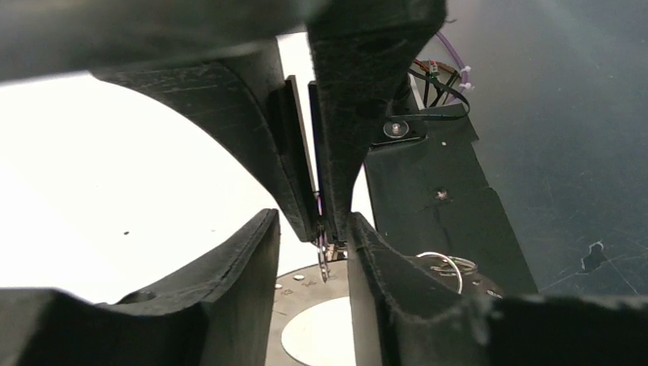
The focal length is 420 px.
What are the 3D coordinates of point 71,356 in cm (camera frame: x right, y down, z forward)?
(-2.2, 1.5, 3.6)

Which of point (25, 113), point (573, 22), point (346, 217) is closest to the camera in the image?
point (346, 217)

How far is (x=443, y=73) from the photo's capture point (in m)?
0.570

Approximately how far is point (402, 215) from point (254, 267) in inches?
14.24

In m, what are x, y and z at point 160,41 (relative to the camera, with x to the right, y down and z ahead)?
(-0.025, -0.022, 0.064)

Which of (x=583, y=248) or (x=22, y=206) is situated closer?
(x=583, y=248)

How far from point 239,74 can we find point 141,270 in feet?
1.417

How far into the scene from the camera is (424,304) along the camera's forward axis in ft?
0.238

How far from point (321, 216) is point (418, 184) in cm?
32.9

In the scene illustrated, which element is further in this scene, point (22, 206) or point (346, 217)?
point (22, 206)

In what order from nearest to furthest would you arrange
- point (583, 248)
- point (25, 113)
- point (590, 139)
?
point (583, 248), point (590, 139), point (25, 113)

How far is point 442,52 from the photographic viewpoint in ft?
1.974

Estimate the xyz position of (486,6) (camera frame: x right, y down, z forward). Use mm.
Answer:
(257, -279, 653)

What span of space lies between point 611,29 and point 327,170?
645 mm

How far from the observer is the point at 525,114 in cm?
50.7

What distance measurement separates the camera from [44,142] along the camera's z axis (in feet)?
1.993

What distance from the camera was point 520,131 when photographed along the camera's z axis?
1.613 ft

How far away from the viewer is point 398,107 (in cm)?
53.8

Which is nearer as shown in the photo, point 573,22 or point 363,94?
point 363,94

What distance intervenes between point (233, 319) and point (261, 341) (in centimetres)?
3.5

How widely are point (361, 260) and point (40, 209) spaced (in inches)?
22.29

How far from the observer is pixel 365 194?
0.471 metres

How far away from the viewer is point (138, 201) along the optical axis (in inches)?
20.27
